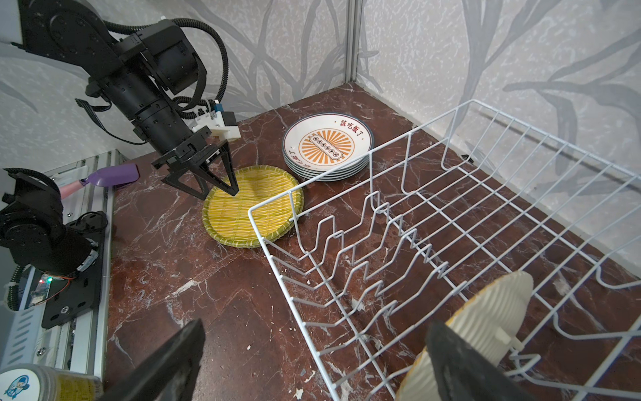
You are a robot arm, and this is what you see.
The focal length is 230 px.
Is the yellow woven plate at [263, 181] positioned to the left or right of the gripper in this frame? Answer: Left.
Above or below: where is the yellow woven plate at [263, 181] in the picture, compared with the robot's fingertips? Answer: Above.
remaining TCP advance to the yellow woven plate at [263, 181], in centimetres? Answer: Approx. 36.1 centimetres.
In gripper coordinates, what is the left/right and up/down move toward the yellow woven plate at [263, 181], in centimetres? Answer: 10.4 centimetres to the left / 8.1 centimetres down.
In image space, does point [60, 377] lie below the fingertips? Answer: Yes.
